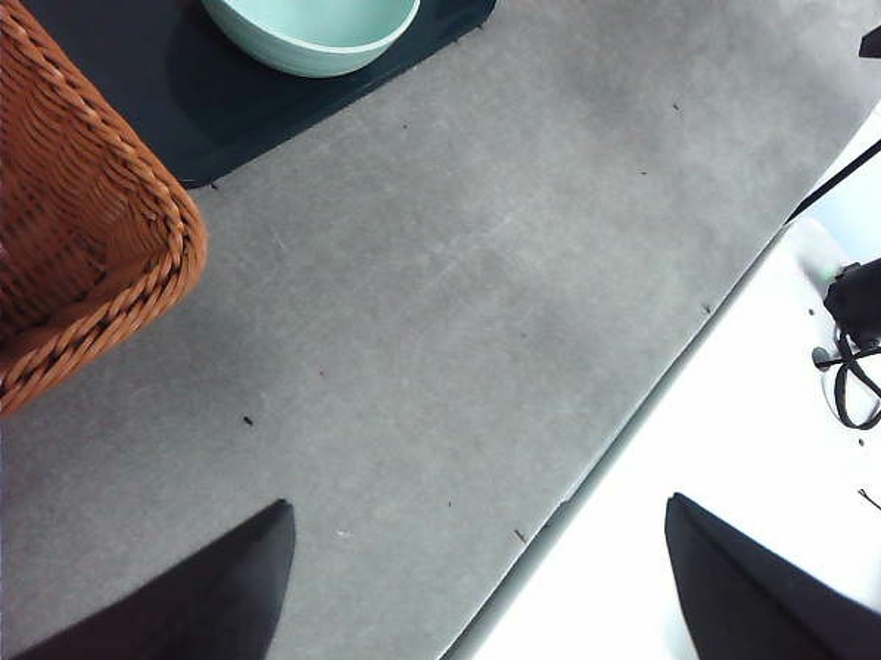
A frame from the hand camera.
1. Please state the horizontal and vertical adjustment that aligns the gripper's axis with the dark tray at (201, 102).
left by 14.8 centimetres, up by 7.1 centimetres
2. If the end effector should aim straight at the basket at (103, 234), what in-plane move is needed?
left by 16.7 centimetres, up by 1.7 centimetres
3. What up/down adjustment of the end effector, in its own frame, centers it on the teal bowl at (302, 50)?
up by 9.6 centimetres
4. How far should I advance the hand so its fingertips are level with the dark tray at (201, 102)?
26.9 centimetres
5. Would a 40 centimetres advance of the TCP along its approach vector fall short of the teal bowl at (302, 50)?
no
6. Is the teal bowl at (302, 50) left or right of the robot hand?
left
